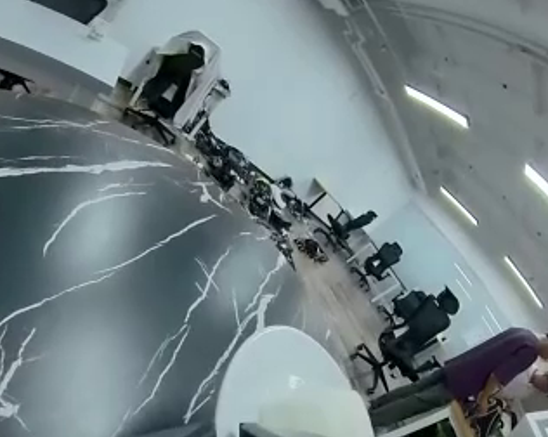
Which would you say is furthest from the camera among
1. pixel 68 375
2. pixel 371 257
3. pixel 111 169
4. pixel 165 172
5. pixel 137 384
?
pixel 371 257

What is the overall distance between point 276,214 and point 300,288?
2843 millimetres

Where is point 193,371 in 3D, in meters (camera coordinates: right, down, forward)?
(-0.069, 0.134, 0.195)

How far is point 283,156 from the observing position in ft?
16.493

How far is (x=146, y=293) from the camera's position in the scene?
224mm

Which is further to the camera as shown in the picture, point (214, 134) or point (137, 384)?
point (214, 134)

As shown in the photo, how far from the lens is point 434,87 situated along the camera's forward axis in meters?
4.507

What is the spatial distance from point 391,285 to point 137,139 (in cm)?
550.4

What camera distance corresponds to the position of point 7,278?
0.128 meters

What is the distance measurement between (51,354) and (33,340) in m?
0.015

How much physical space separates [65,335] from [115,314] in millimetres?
48

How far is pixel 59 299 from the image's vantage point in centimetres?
15.1

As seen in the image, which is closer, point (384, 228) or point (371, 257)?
point (371, 257)

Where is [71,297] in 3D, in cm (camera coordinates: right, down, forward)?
(-15.7, 5.4, 16.0)

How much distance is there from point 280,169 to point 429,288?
12.890 ft

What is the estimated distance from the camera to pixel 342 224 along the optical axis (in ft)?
17.642

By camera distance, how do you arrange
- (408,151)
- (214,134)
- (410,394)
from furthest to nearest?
(408,151) → (214,134) → (410,394)

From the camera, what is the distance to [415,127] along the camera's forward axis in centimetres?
527.3

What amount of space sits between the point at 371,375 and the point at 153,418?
9.813 feet

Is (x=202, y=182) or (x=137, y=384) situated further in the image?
(x=202, y=182)

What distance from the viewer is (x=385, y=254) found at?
5015 mm

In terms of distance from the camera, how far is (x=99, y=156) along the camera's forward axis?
0.338 metres

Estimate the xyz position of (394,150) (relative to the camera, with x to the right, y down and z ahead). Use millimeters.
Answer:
(2641, -1576, 5855)
